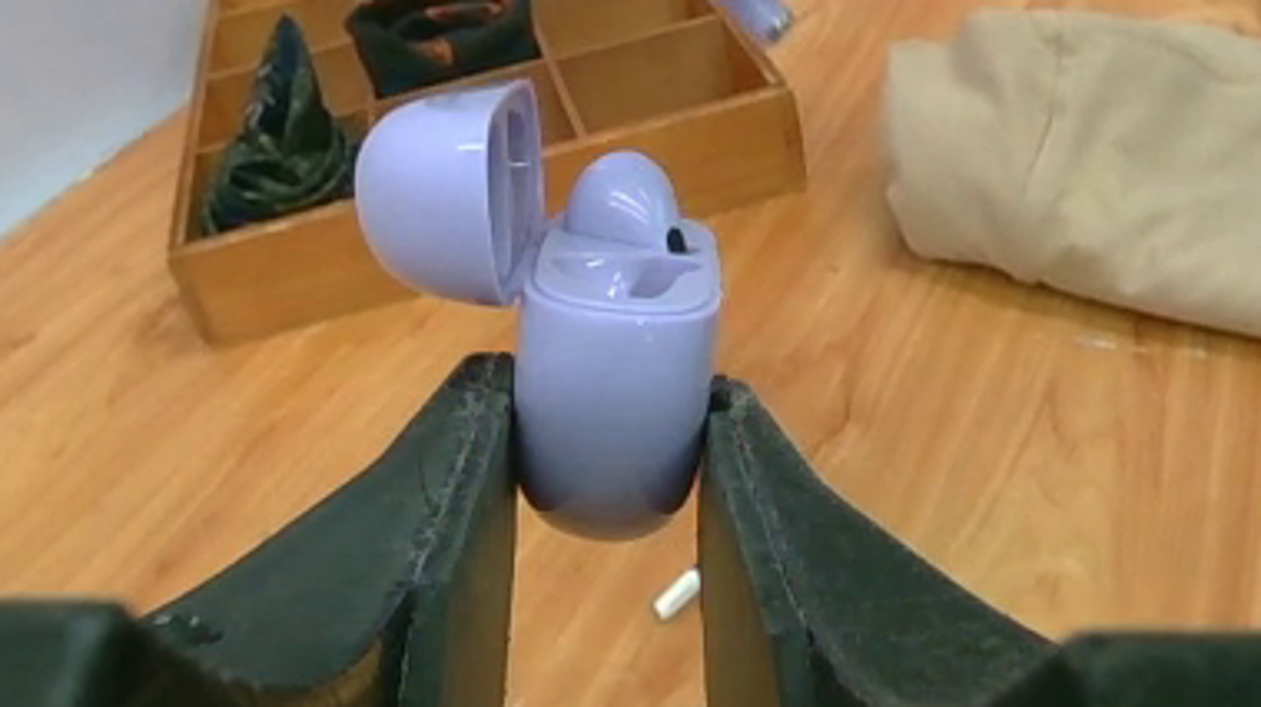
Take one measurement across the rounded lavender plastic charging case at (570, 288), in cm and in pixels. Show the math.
Actual size ≈ 4.6 cm
Edge pixels: (448, 95), (693, 483)
Apparent size = √((693 - 448)² + (483 - 95)²) = 459 px
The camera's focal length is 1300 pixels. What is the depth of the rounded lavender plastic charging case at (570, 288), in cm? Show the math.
Depth = focal length · actual size / apparent size = 1300 · 4.6 / 459 = 13.0 cm
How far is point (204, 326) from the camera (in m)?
0.530
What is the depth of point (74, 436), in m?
0.506
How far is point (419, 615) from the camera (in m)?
0.078
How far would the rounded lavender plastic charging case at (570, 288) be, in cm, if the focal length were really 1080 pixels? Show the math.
Depth = focal length · actual size / apparent size = 1080 · 4.6 / 459 = 10.8 cm
